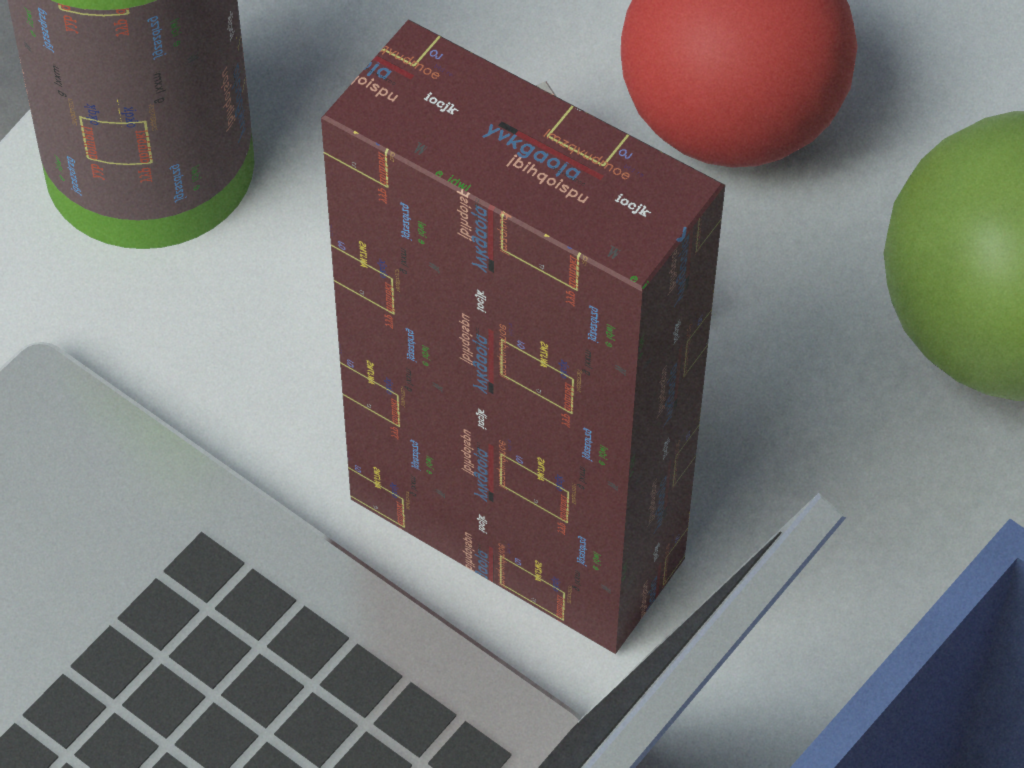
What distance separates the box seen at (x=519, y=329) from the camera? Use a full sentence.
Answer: The box seen at (x=519, y=329) appears at a camera distance of 73.3 cm.
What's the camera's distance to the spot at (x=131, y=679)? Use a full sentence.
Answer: The camera sees the spot at (x=131, y=679) at a depth of 81.8 cm.
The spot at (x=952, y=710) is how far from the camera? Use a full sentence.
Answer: Judging by eye, the spot at (x=952, y=710) is 70.2 cm from the camera.
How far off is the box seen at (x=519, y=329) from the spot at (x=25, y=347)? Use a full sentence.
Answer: The straight-line distance between the spot at (x=25, y=347) and the box seen at (x=519, y=329) is 20.5 cm.
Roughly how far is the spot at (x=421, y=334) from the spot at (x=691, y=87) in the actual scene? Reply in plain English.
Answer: Straight-line distance, the spot at (x=421, y=334) to the spot at (x=691, y=87): 16.1 cm.
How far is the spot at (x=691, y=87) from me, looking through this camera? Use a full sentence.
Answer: The camera is separated from the spot at (x=691, y=87) by 88.5 cm.
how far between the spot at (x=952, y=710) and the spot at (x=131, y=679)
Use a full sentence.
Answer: The vector from the spot at (x=952, y=710) to the spot at (x=131, y=679) has a length of 23.7 cm.
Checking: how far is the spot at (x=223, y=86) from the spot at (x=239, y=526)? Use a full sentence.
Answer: Between the spot at (x=223, y=86) and the spot at (x=239, y=526), the distance is 12.9 cm.
